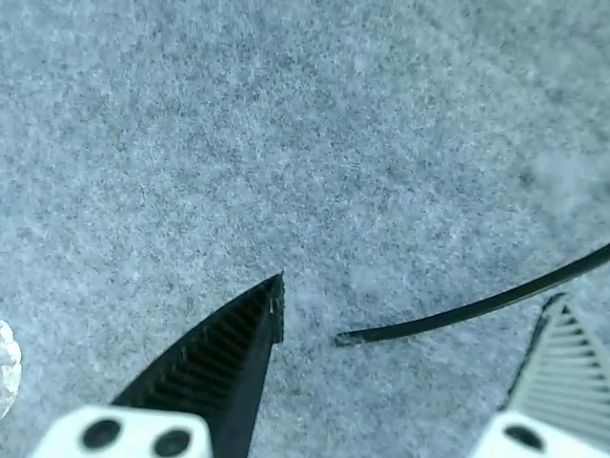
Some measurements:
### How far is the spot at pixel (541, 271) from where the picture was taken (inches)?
5.7 inches.

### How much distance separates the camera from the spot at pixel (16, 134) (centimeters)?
18.7 centimeters.

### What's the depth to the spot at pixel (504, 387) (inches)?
5.9 inches.

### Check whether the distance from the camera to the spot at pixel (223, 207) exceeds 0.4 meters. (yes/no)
No.

